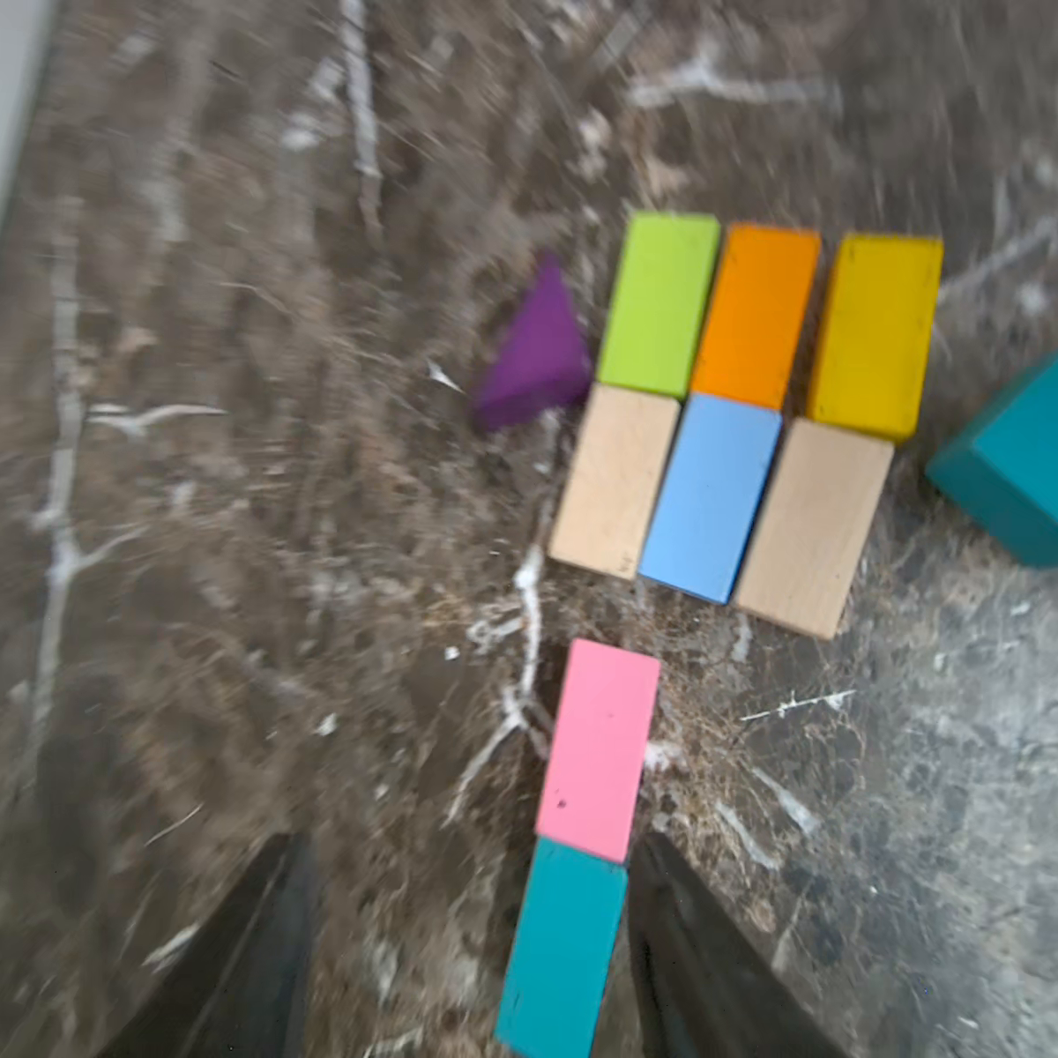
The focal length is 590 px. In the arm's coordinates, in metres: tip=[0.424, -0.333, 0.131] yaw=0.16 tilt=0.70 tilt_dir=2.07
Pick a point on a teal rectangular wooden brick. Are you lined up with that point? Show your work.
Teal rectangular wooden brick: at (558, 947)
Going straight down, the gripper lands at: (553, 750)
Offset right in the image ~ 0.000 m
Offset up in the image ~ -0.056 m
Image right, in the arm's axes = (cos(yaw), sin(yaw)) = (cos(0.16), sin(0.16)) = (0.987, 0.159)
Image up, in the arm's axes = (-sin(yaw), cos(yaw)) = (-0.159, 0.987)
Move = offset right * image right + offset up * image up = 0.000 * (0.987, 0.159) + (-0.056) * (-0.159, 0.987) = (0.009, -0.055) m
Target = tip + move = (0.424, -0.333) + (0.009, -0.055) = (0.433, -0.388) m
Distance to move = sqrt(0.009**2 + (-0.055)**2) = 0.056 m
Lined up (within 0.02 m)? 0.056 >= 0.02, so no
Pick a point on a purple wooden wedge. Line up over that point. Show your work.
Purple wooden wedge: at (530, 352)
Going straight down, the gripper lands at: (553, 750)
Offset right in the image ~ -0.002 m
Offset up in the image ~ 0.124 m
Image right, in the arm's axes = (cos(yaw), sin(yaw)) = (cos(0.16), sin(0.16)) = (0.987, 0.159)
Image up, in the arm's axes = (-sin(yaw), cos(yaw)) = (-0.159, 0.987)
Move = offset right * image right + offset up * image up = -0.002 * (0.987, 0.159) + 0.124 * (-0.159, 0.987) = (-0.022, 0.122) m
Target = tip + move = (0.424, -0.333) + (-0.022, 0.122) = (0.402, -0.211) m
Distance to move = sqrt((-0.022)**2 + 0.122**2) = 0.124 m
Lined up to begin with (within 0.02 m)? 0.124 >= 0.02, so no
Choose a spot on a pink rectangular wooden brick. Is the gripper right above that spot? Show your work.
Pink rectangular wooden brick: at (602, 749)
Going straight down, the gripper lands at: (553, 750)
Offset right in the image ~ 0.015 m
Offset up in the image ~ 0.001 m
Image right, in the arm's axes = (cos(yaw), sin(yaw)) = (cos(0.16), sin(0.16)) = (0.987, 0.159)
Image up, in the arm's axes = (-sin(yaw), cos(yaw)) = (-0.159, 0.987)
Move = offset right * image right + offset up * image up = 0.015 * (0.987, 0.159) + 0.001 * (-0.159, 0.987) = (0.015, 0.003) m
Target = tip + move = (0.424, -0.333) + (0.015, 0.003) = (0.439, -0.330) m
Distance to move = sqrt(0.015**2 + 0.003**2) = 0.015 m
Lined up (within 0.02 m)? 0.015 < 0.02, so yes
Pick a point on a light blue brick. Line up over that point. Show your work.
Light blue brick: at (711, 501)
Going straight down, the gripper lands at: (553, 750)
Offset right in the image ~ 0.054 m
Offset up in the image ~ 0.075 m
Image right, in the arm's axes = (cos(yaw), sin(yaw)) = (cos(0.16), sin(0.16)) = (0.987, 0.159)
Image up, in the arm's axes = (-sin(yaw), cos(yaw)) = (-0.159, 0.987)
Move = offset right * image right + offset up * image up = 0.054 * (0.987, 0.159) + 0.075 * (-0.159, 0.987) = (0.041, 0.083) m
Target = tip + move = (0.424, -0.333) + (0.041, 0.083) = (0.465, -0.250) m
Distance to move = sqrt(0.041**2 + 0.083**2) = 0.093 m
Lined up to begin with (within 0.02 m)? 0.093 >= 0.02, so no
